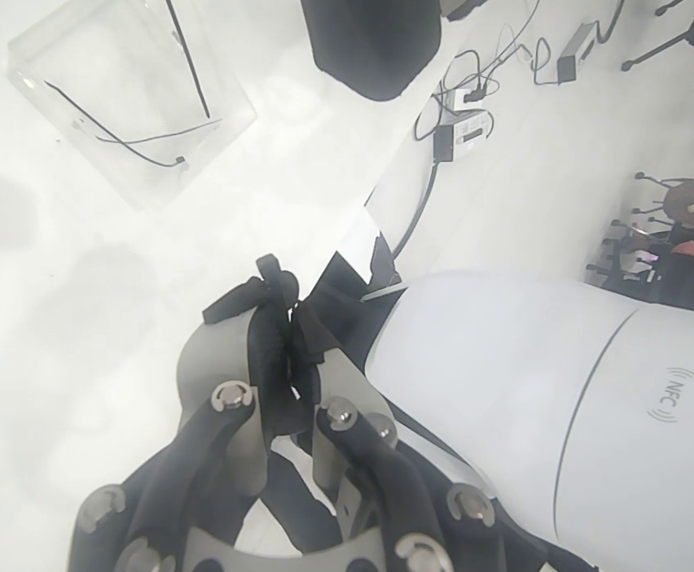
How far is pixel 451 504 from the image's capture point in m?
0.074

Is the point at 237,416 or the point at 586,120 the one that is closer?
the point at 237,416

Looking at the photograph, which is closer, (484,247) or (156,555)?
(156,555)

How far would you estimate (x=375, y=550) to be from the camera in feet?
0.201

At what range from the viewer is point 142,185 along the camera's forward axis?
0.772ft

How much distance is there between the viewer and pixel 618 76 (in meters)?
2.649

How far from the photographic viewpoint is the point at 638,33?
266.2 cm

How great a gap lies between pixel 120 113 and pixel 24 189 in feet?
0.241

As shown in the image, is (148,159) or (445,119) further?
(445,119)

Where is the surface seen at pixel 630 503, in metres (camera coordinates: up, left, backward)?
(-0.140, -0.176, -0.248)

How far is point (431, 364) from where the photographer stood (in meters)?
0.365

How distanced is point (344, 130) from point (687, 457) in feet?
1.105

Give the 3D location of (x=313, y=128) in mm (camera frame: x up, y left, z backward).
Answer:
(132, 33, -325)

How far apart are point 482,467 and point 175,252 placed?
0.996ft

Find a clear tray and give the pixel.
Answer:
(62, 30)

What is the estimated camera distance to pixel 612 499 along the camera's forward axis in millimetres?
254

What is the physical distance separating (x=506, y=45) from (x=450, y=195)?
61.8 cm

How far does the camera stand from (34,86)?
0.610 feet
